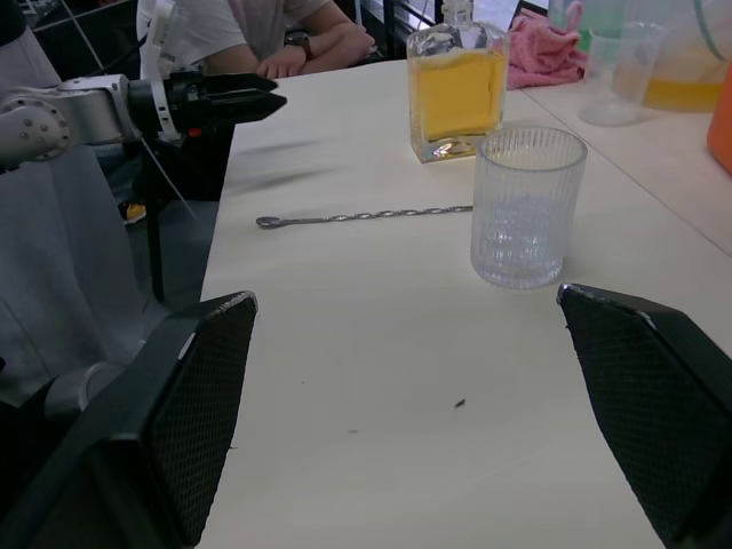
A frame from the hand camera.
How far is the spot at pixel (x=504, y=220) from me, looking through this camera? Reply in plain English.

The camera is separated from the spot at pixel (x=504, y=220) by 28.8 centimeters.

depth of the spot at pixel (x=405, y=236)
Reply in plain English.

The depth of the spot at pixel (x=405, y=236) is 37.8 centimeters.

I want to know how far the spot at pixel (x=345, y=214) is from the spot at pixel (x=405, y=236). Reply in plain English.

As the crow flies, the spot at pixel (x=345, y=214) to the spot at pixel (x=405, y=236) is 6.5 centimeters.

